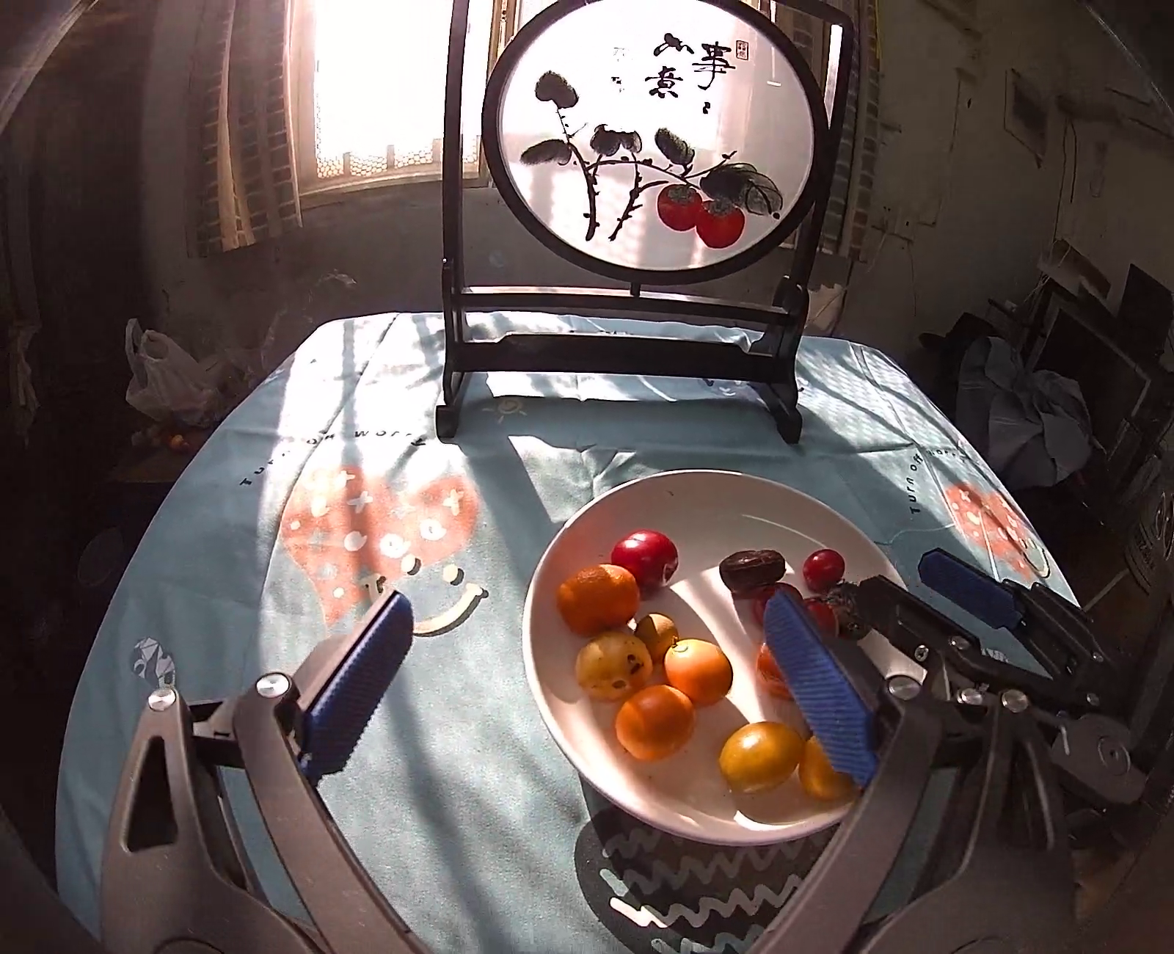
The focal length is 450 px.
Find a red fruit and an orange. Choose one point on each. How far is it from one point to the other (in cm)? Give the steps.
Red fruit: at (646, 555), depth ≈ 26.0 cm
Orange: at (601, 597), depth ≈ 23.1 cm
Gap in the image plane ≈ 3.2 cm
Depth gap = 26.0 − 23.1 = 2.9 cm
Straight-line distance = √(gap in the image plane² + depth gap²) = √(3.2² + 2.9²) = 4.3 cm
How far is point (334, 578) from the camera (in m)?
0.26
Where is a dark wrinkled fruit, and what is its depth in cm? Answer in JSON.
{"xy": [743, 571], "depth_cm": 26.3}
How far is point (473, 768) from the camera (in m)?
0.19
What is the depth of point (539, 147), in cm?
32.7
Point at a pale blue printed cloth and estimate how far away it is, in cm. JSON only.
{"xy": [328, 485], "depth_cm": 31.5}
